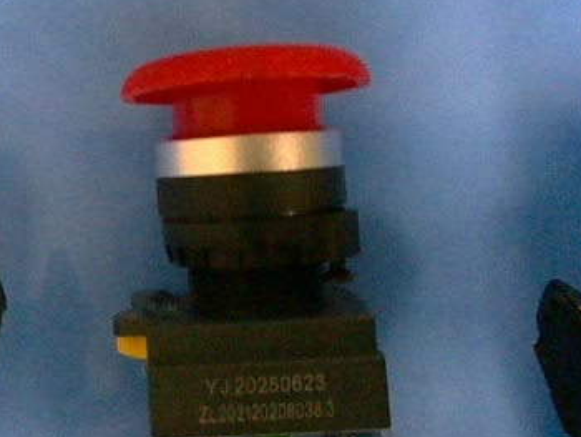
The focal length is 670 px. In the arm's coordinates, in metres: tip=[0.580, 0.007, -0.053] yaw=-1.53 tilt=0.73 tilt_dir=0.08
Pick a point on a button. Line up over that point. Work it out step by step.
Button: pixel (248, 143)
Where the gripper would land: (256, 273)
Offset right in the picture ≈ -0.002 m
Offset up in the picture ≈ 0.018 m
Picture right, in the arm's axes = (cos(yaw), sin(yaw)) = (cos(-1.53), sin(-1.53)) = (0.041, -0.999)
Picture up, in the arm's axes = (-sin(yaw), cos(yaw)) = (0.999, 0.041)
Move = offset right × picture right + offset up × picture up = -0.002 × (0.041, -0.999) + 0.018 × (0.999, 0.041) = (0.018, 0.003) m
Target = tip + move = (0.580, 0.007) + (0.018, 0.003) = (0.598, 0.010) m
Distance to move = √(0.018² + 0.003²) = 0.018 m
Lined up before moving (within 0.02 m)? 0.018 < 0.02, so yes
